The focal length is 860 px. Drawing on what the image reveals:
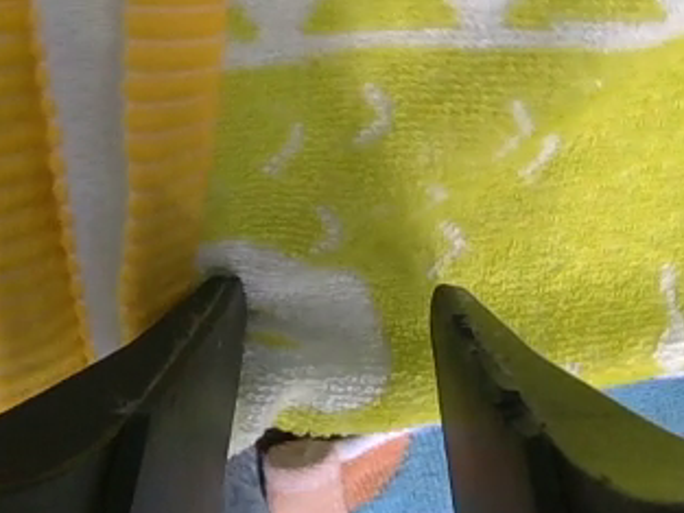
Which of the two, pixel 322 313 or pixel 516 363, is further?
pixel 322 313

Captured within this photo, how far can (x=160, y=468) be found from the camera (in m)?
0.10

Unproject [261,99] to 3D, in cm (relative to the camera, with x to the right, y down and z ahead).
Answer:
(-1.2, -2.3, 12.5)

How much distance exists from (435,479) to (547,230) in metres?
0.07

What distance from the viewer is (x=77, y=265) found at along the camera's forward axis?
130 millimetres

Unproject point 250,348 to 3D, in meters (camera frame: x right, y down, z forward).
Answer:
(-0.016, 0.015, 0.146)

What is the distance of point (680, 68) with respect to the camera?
146 mm

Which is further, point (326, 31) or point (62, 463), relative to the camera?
point (326, 31)

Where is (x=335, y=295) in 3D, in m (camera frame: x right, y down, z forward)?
(-0.001, 0.006, 0.146)

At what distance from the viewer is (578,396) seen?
0.311ft

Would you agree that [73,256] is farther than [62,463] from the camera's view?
Yes

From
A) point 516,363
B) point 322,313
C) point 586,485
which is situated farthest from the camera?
point 322,313

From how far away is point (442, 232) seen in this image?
0.481 ft

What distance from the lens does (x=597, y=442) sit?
0.268ft

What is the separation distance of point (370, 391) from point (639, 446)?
79mm

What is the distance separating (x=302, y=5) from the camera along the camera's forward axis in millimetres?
120

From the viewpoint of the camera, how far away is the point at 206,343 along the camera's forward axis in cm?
12.2

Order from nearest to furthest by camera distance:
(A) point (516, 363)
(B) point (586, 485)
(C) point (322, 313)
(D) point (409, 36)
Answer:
1. (B) point (586, 485)
2. (A) point (516, 363)
3. (D) point (409, 36)
4. (C) point (322, 313)

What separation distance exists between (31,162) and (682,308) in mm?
126

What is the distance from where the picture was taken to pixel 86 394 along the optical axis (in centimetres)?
9.3

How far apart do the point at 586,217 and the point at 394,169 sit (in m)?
0.04

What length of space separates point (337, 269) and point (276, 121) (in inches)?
1.16

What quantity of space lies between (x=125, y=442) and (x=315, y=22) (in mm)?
66
